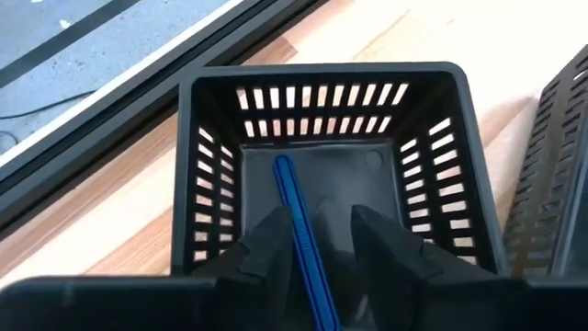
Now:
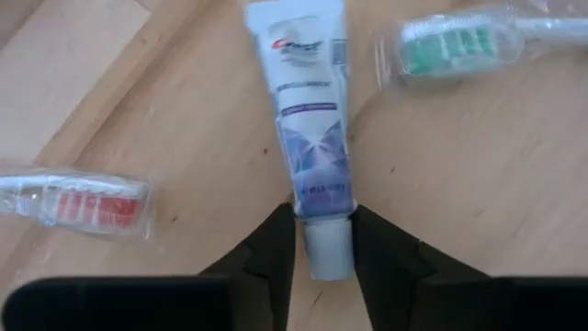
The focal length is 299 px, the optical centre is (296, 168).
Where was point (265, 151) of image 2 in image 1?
out of view
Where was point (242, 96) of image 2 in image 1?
out of view
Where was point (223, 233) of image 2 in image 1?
out of view
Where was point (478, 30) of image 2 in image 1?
out of view
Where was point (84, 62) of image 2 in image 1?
out of view
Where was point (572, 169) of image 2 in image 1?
out of view
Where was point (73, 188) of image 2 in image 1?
out of view
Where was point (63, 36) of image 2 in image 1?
out of view
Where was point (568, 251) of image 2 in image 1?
out of view
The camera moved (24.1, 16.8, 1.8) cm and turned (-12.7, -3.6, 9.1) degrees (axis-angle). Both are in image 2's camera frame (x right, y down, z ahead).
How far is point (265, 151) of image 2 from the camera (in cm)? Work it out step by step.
Match in image 1: out of view, so can't triangulate
Depth by eye ~ 11.8 cm
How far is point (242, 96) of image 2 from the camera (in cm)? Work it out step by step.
Match in image 1: out of view, so can't triangulate
Depth by eye ~ 11.9 cm
